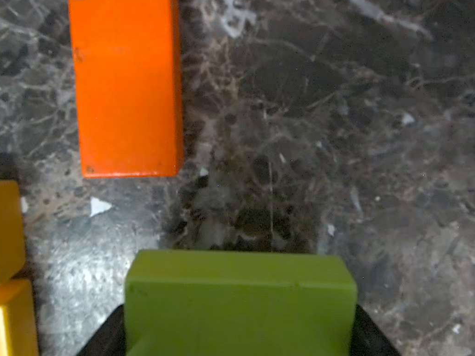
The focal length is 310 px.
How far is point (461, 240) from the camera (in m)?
0.12
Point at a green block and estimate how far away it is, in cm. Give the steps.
Position in the image: (239, 315)
Opposite edges: (125, 314), (353, 322)
Apparent size = √((353 - 125)² + (322 - 314)²) = 228 px
Actual size ≈ 6.0 cm
Depth = focal length × actual size / apparent size = 310 × 6.0 / 228 = 8.2 cm
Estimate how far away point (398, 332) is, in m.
0.12
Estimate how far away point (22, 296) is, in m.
0.11
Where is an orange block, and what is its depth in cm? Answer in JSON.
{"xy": [126, 13], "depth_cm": 8.9}
